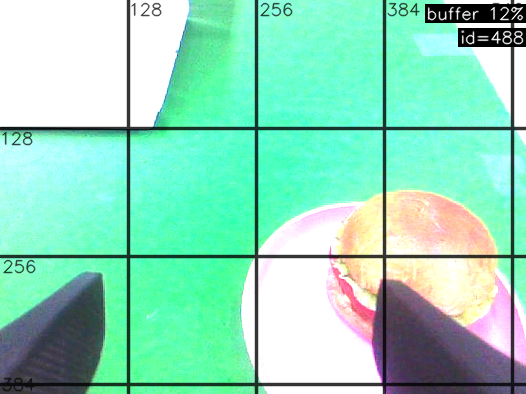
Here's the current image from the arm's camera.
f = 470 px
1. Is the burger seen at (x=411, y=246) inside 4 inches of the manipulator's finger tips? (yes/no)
no
